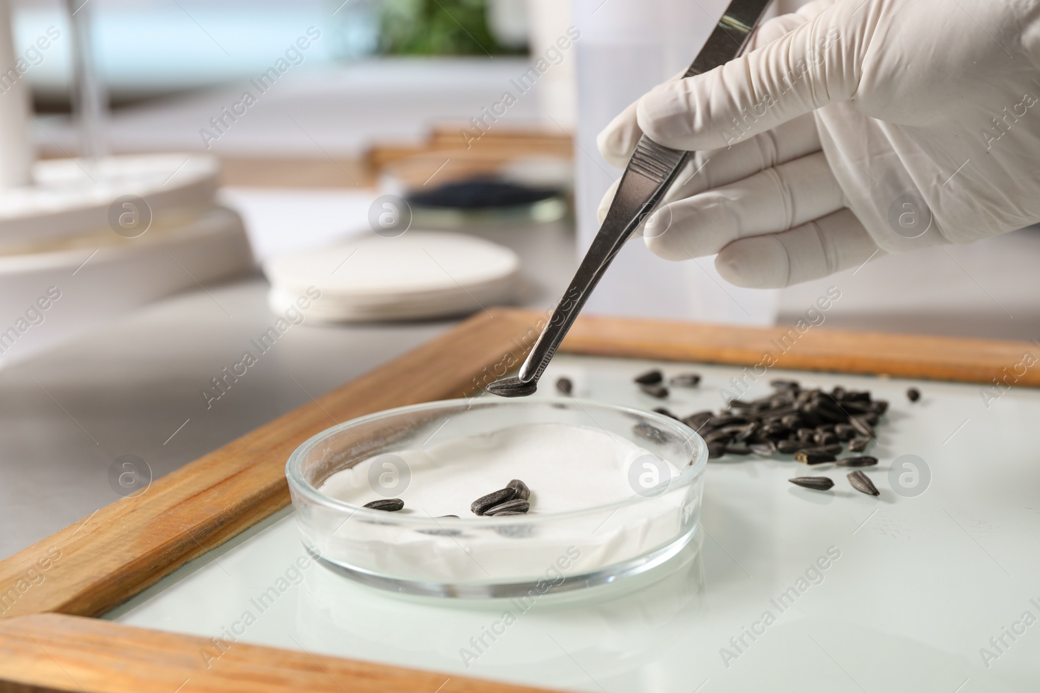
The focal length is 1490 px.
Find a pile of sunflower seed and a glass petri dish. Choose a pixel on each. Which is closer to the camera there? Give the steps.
Pile of sunflower seed: at (784, 426), depth ≈ 42.6 cm
Glass petri dish: at (498, 538), depth ≈ 33.6 cm
Comparison: 33.6 < 42.6
Closer: glass petri dish
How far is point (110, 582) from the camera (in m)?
0.344
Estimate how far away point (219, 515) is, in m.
0.375
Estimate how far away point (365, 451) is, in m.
0.396
